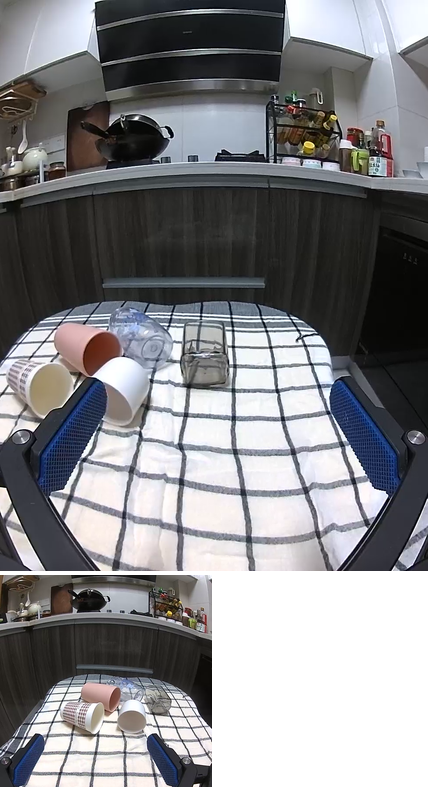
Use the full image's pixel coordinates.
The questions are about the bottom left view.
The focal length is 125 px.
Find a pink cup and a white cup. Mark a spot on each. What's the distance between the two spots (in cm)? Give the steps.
Pink cup: pixel (101, 696), depth ≈ 33.3 cm
White cup: pixel (132, 717), depth ≈ 26.5 cm
Difference in the image plane ≈ 8.1 cm
Depth difference = 33.3 - 26.5 = 6.8 cm
Total distance = sqrt(difference in the image plane^2 + depth difference^2) = sqrt(8.1^2 + 6.8^2) = 10.6 cm
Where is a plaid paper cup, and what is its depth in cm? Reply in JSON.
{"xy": [82, 714], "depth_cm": 26.1}
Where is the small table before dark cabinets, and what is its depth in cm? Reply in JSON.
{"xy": [107, 757], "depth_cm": 22.8}
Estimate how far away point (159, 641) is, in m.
0.725
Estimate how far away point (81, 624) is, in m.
0.728
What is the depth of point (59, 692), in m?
0.449
